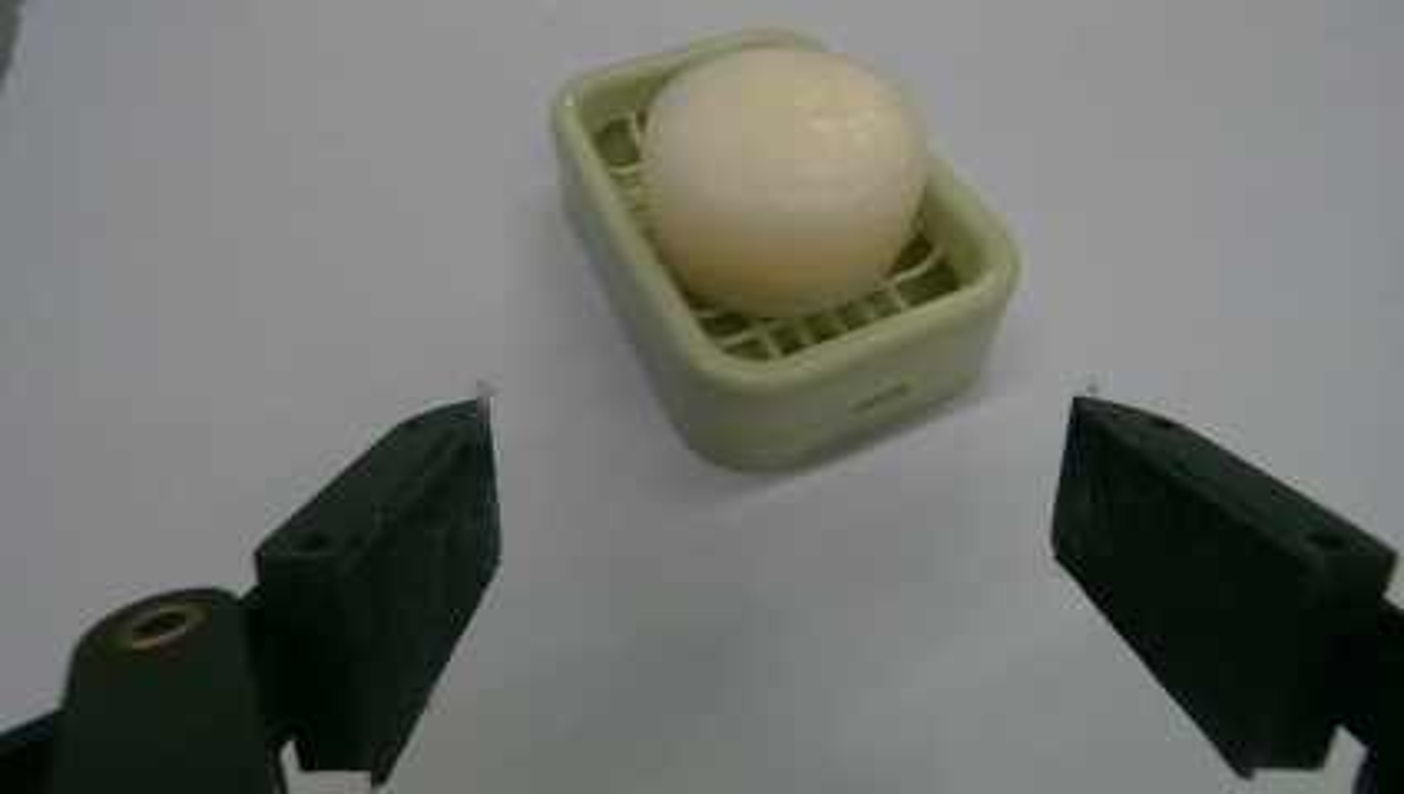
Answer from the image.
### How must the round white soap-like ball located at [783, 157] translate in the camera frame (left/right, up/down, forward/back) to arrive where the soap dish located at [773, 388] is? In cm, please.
left 0.3, then down 4.9, then back 0.6

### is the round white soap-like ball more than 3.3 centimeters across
yes

